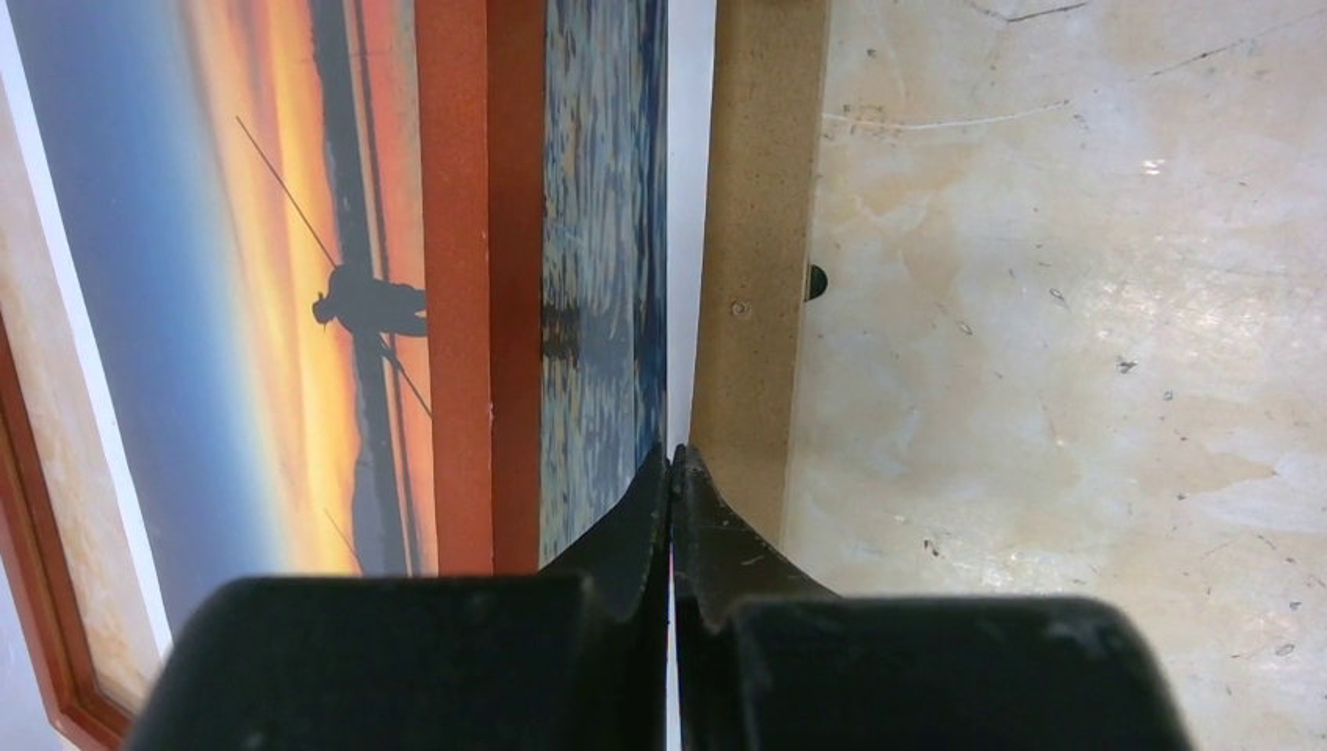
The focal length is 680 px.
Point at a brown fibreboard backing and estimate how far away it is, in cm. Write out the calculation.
Location: (762, 233)
Endpoints: (703, 266), (805, 273)
Size in pixels = sqrt((805 - 703)^2 + (273 - 266)^2) = 102 px
Actual size ≈ 2.2 cm
Distance = focal length * actual size / size in pixels = 680 * 2.2 / 102 = 14.7 cm
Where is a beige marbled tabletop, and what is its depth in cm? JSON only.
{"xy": [1066, 312], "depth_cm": 12.8}
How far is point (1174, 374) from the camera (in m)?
0.123
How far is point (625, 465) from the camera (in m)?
0.174
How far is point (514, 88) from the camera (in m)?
0.148
